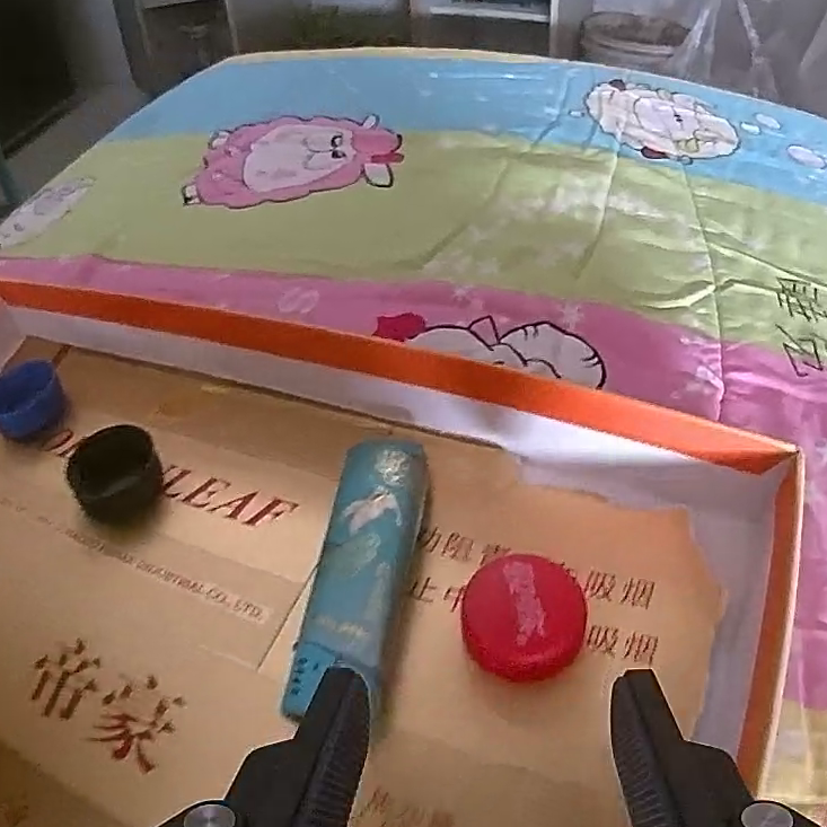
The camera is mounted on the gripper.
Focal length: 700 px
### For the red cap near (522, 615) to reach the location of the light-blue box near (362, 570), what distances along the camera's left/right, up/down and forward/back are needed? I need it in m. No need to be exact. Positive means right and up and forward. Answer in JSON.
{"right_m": -0.04, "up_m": 0.01, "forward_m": 0.01}

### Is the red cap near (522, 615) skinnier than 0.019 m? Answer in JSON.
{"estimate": false}

